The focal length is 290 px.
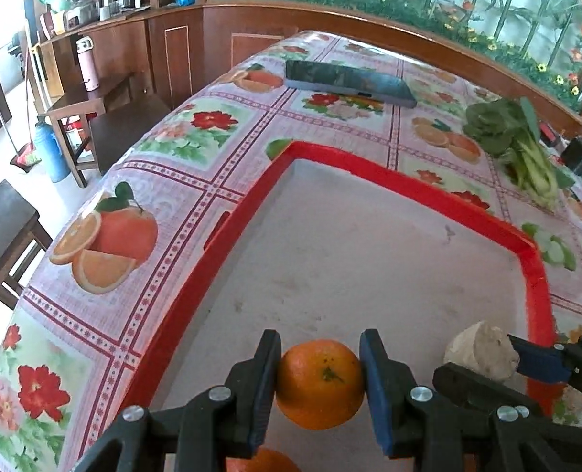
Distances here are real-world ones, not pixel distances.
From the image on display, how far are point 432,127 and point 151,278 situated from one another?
0.317 metres

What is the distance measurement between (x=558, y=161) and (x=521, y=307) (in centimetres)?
38.5

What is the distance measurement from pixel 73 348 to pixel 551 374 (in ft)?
0.825

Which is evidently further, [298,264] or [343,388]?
[298,264]

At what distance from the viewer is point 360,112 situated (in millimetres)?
289

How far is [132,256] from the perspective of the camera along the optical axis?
0.157 meters

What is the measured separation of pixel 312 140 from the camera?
0.808 ft

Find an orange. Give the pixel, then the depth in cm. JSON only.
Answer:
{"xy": [319, 385], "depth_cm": 8.9}

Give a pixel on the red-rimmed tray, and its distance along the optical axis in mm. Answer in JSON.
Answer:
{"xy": [245, 200], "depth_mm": 160}

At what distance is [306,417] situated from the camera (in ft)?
0.295

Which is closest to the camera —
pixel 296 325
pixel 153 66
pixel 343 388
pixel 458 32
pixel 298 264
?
pixel 343 388

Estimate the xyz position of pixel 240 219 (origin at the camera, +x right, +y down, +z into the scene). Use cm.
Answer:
(-2.8, -0.9, 15.9)

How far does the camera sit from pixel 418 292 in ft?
0.533

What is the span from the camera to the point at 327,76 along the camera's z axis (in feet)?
1.039

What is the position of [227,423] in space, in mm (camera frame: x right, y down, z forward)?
(-19, 51, 68)

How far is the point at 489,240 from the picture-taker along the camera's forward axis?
18.1 cm

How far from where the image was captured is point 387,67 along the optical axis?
39.1 cm

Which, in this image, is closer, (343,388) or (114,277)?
(343,388)

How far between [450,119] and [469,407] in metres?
0.350
